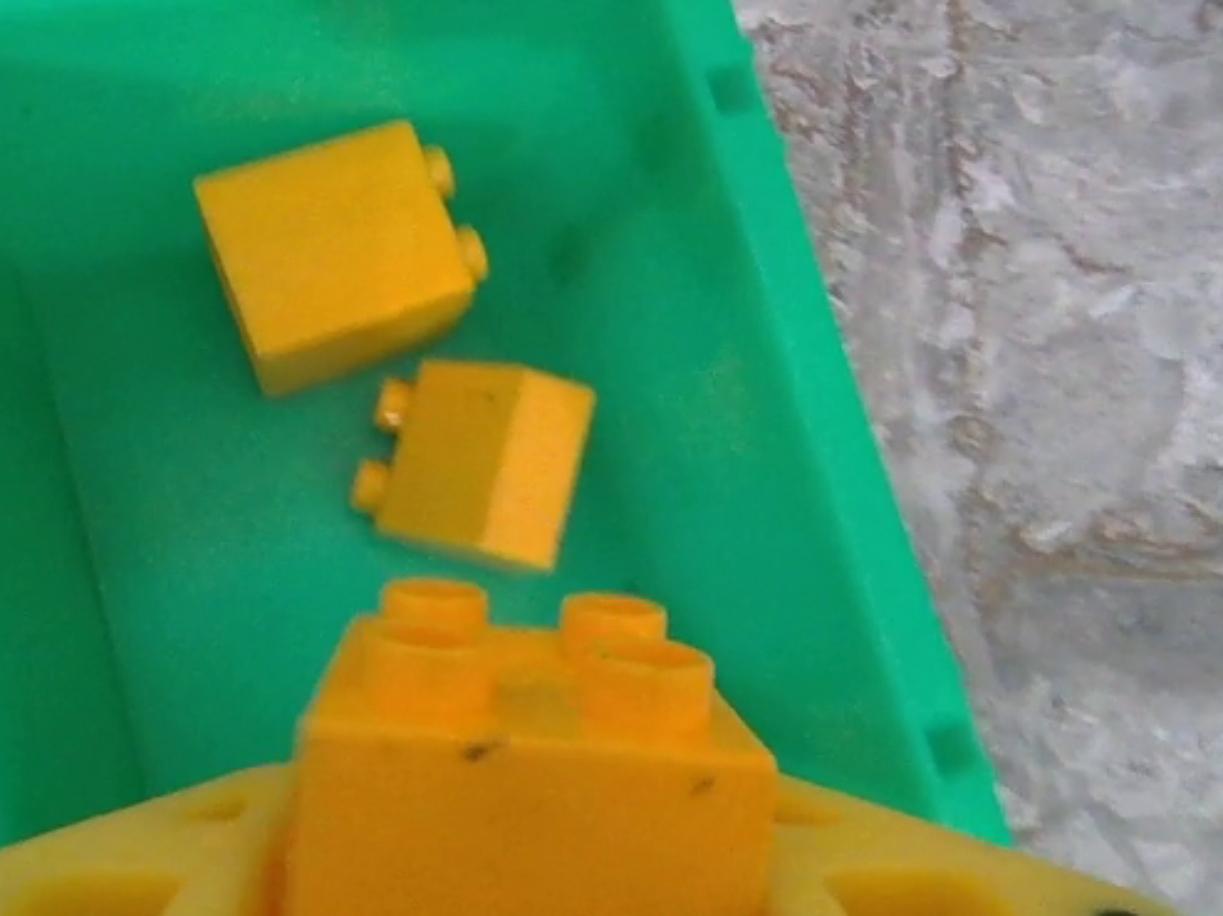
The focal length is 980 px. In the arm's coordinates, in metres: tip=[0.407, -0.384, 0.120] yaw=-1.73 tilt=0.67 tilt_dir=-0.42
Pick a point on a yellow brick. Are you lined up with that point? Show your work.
Yellow brick: pixel (523, 850)
Spot straight below the gripper: (503, 817)
Gap right in the picture: about -0.004 m
Gap up in the picture: about 0.002 m
Picture right, in the arm's axes = (cos(yaw), sin(yaw)) = (cos(-1.73), sin(-1.73)) = (-0.159, -0.987)
Picture up, in the arm's axes = (-sin(yaw), cos(yaw)) = (0.987, -0.159)
Move = gap right * picture right + gap up * picture up = -0.004 * (-0.159, -0.987) + 0.002 * (0.987, -0.159) = (0.003, 0.004) m
New position = tip + move = (0.407, -0.384) + (0.003, 0.004) = (0.410, -0.380) m
Length of the move = sqrt(0.003^2 + 0.004^2) = 0.005 m
Lined up (within 0.02 m)? 0.005 < 0.02, so yes
